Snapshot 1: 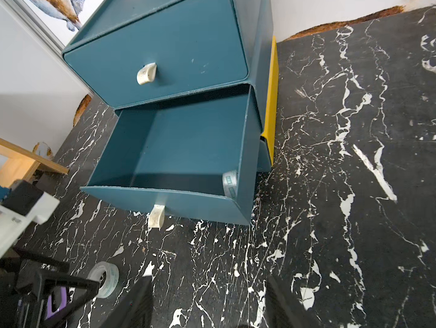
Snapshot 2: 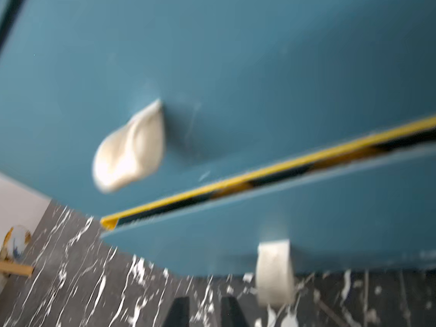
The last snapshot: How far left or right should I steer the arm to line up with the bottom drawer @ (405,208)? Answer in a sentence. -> Relative to the jaws, the side-to-side position of the bottom drawer @ (405,208) is 2.3 inches to the right.
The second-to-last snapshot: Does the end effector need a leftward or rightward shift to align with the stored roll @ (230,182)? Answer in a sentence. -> Relative to the end effector, the stored roll @ (230,182) falls on the right.
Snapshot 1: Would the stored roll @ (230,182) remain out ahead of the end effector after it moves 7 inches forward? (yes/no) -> no
